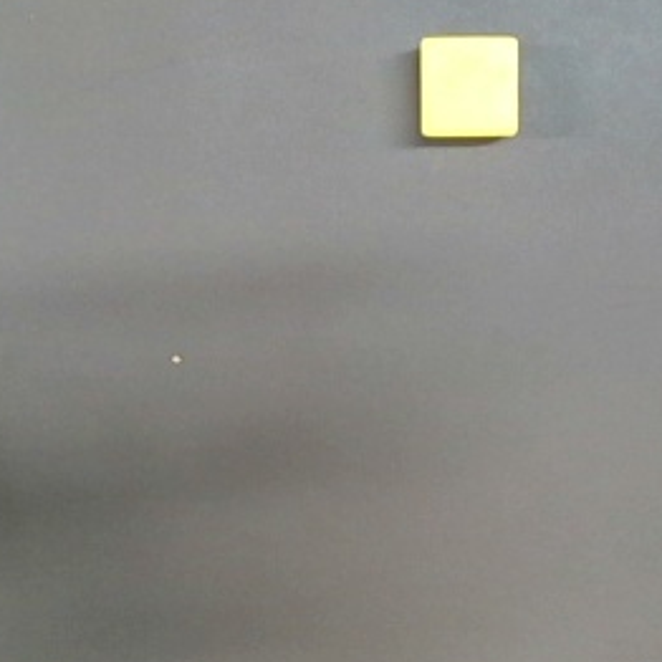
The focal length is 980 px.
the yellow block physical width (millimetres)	49
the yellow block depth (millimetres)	501
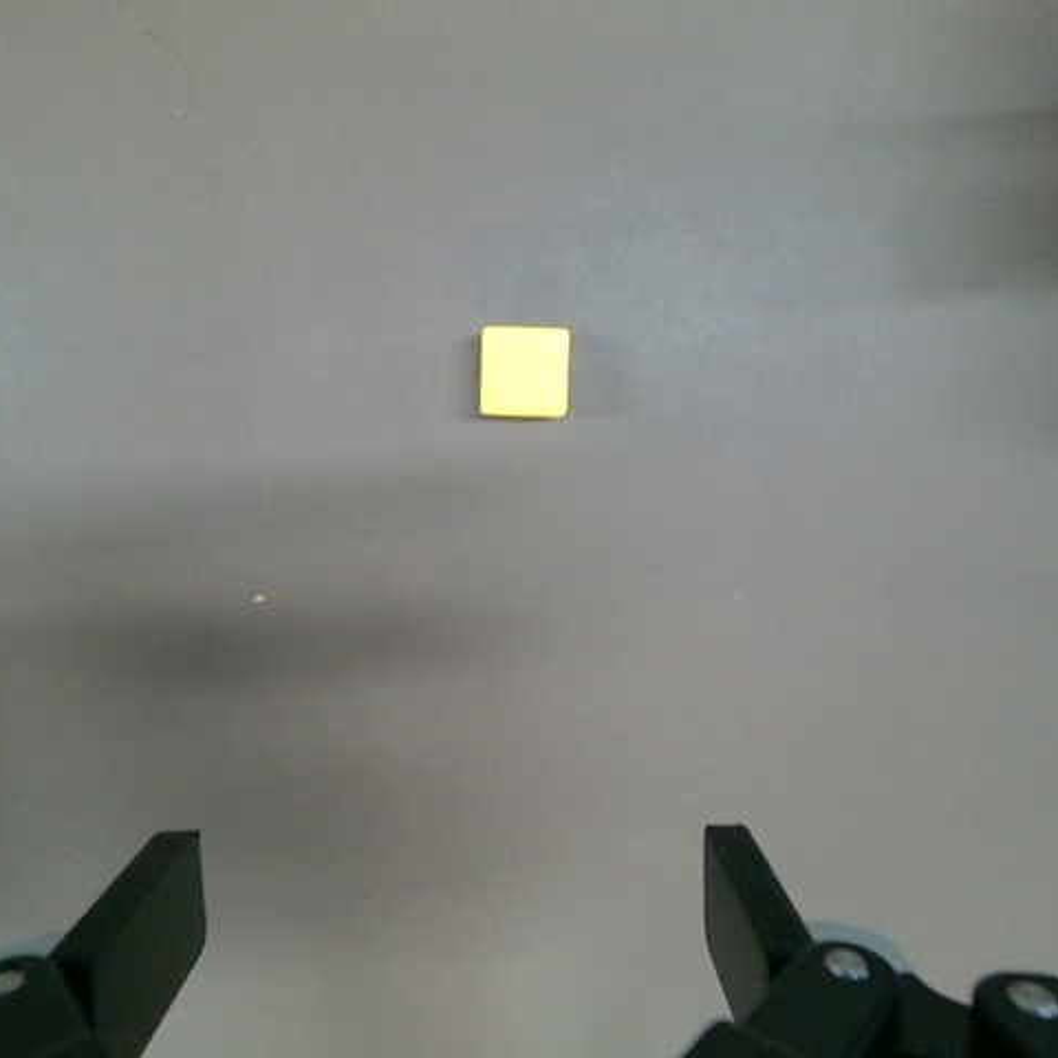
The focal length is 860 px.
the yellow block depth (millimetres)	491
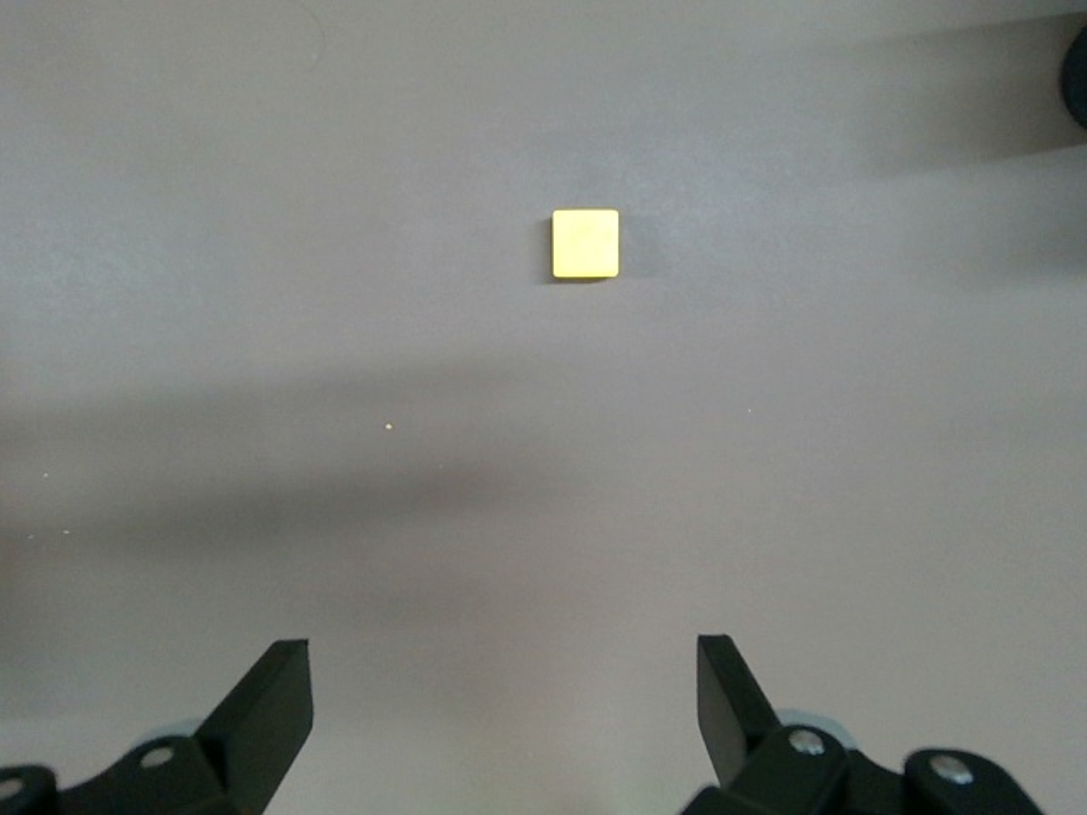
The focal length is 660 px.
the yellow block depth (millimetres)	501
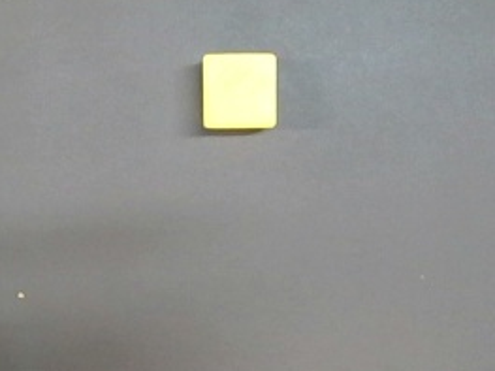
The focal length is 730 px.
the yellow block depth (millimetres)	498
